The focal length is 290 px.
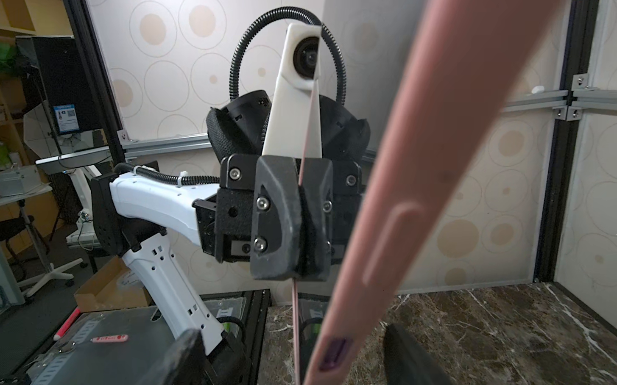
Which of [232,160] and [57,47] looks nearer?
[232,160]

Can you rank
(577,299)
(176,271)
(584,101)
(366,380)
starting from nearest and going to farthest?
(176,271) → (366,380) → (584,101) → (577,299)

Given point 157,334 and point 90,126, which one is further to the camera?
point 90,126

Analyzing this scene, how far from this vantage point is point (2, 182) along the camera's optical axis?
6.292 ft

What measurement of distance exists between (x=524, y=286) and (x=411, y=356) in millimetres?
843

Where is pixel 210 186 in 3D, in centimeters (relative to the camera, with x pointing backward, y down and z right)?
(-32.6, -0.7, -11.5)

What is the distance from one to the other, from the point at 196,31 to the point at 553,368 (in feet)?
3.033

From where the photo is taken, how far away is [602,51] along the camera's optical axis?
586mm

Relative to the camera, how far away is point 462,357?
58.3 centimetres

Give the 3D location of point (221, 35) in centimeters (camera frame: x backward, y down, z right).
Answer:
(-59.6, -32.1, -19.0)

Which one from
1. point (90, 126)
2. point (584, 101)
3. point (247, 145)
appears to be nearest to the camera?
point (247, 145)

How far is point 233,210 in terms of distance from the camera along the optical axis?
17.5 centimetres

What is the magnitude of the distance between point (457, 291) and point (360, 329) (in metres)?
0.794

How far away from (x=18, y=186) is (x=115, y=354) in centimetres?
213.3

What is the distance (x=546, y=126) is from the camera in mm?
684

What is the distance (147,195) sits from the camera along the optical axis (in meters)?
0.341

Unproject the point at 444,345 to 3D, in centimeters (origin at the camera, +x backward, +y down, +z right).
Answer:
(-60.8, 28.9, 27.4)

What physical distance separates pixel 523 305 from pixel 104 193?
0.855m

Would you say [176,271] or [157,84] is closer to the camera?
[176,271]

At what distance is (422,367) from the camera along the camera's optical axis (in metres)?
0.076

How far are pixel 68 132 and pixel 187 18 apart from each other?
0.462 meters

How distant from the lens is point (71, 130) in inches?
28.72

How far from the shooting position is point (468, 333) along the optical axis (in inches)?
24.84
